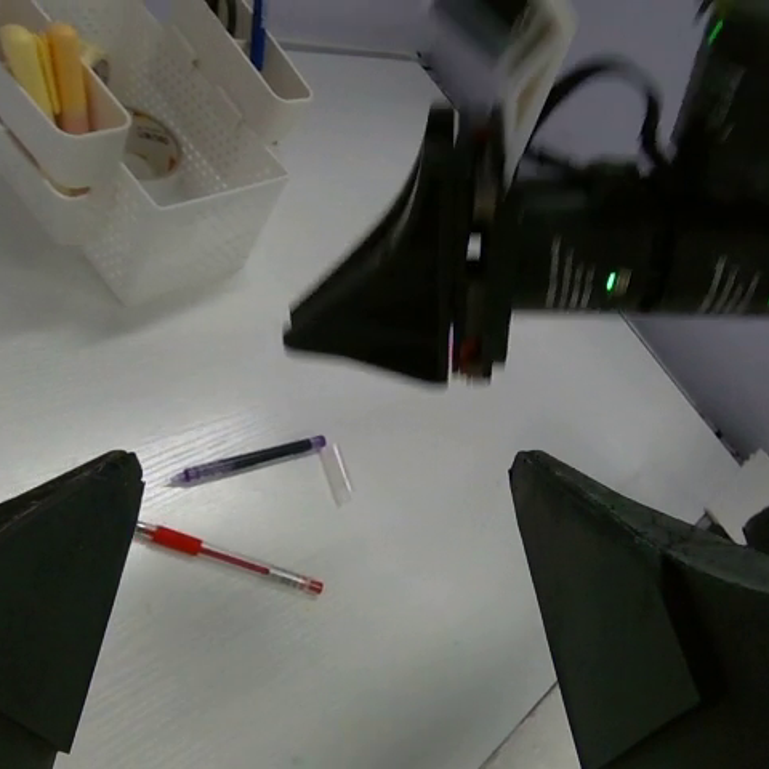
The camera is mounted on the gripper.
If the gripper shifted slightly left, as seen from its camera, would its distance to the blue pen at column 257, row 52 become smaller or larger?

smaller

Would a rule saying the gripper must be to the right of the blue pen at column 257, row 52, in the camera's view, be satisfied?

yes

